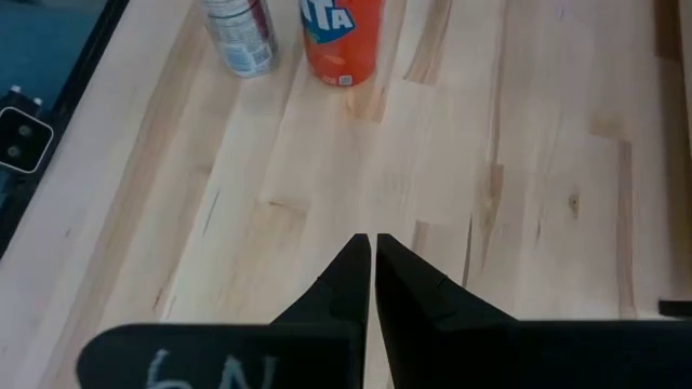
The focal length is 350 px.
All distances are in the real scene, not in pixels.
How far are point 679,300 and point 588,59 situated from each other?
0.22 metres

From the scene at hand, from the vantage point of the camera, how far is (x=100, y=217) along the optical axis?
28.9cm

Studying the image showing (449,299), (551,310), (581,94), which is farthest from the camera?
(581,94)

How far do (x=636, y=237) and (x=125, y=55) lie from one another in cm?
48.1

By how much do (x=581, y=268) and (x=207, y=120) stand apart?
337 mm

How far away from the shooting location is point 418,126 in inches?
12.24

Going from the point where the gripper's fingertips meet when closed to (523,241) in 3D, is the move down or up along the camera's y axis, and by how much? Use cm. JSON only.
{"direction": "down", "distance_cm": 2.2}

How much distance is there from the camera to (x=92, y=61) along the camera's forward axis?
33.2cm

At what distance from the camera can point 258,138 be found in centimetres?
30.8

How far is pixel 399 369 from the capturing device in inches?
3.06

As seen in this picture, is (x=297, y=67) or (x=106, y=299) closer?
(x=106, y=299)

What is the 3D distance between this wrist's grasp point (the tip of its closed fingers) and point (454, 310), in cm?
4.9

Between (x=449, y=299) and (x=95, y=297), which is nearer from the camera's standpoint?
(x=449, y=299)

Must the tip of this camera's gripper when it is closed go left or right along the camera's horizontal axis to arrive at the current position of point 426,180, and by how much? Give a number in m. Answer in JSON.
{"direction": "right", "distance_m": 0.060}

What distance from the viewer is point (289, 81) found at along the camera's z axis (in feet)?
1.06

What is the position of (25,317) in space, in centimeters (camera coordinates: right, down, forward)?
(-24.4, 9.7, 26.7)

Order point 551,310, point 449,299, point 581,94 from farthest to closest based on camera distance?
point 581,94, point 551,310, point 449,299

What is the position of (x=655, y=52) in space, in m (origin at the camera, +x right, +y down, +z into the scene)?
(0.298, -0.133, 0.331)

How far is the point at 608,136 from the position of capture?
0.31 m

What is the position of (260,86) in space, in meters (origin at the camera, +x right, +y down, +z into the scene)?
(-0.077, -0.097, 0.323)

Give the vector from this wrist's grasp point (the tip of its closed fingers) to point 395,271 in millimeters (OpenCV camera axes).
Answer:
(1, -1, -31)

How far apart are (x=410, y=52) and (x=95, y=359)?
344mm

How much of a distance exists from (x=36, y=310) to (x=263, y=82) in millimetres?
259

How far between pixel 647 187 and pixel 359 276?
13.23 inches

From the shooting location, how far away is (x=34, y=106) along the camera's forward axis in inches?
11.32

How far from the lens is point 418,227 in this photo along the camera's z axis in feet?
0.94
